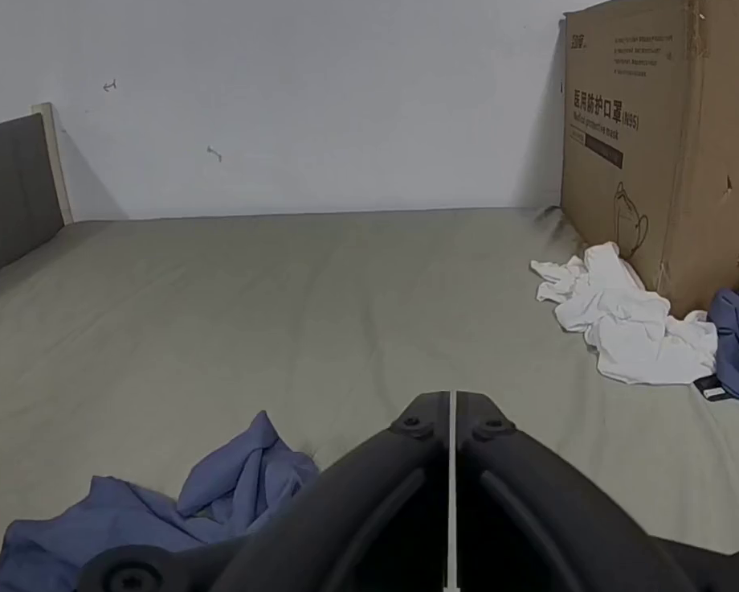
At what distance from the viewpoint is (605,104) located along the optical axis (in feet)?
2.315

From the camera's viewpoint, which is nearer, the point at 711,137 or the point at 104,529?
the point at 104,529

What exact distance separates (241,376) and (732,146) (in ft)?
2.329

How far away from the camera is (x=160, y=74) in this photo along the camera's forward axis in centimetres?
108.7

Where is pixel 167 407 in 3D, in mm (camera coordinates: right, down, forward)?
(-255, 146, 543)

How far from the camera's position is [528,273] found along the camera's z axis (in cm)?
78.2

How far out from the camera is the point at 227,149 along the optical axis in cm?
116.4

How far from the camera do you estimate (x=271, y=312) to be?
73.9 cm

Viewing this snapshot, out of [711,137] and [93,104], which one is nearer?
[711,137]

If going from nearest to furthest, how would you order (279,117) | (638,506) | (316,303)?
(638,506)
(316,303)
(279,117)

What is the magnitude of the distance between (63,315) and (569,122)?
1164 mm

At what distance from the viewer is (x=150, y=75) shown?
42.96 inches

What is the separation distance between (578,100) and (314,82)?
0.642 metres

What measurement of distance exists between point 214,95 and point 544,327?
3.267 ft

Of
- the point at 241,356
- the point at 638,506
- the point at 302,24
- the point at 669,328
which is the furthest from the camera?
the point at 302,24

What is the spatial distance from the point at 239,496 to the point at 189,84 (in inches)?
42.14

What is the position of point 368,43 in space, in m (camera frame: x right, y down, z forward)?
(-0.020, -0.603, 0.988)

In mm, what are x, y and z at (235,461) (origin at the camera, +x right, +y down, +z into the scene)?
(-132, 162, 425)

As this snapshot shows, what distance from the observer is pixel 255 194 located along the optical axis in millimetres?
1214

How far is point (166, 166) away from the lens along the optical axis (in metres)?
1.210

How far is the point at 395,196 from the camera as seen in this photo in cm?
116.6

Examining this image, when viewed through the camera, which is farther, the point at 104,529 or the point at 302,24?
the point at 302,24

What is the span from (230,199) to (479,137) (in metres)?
0.697
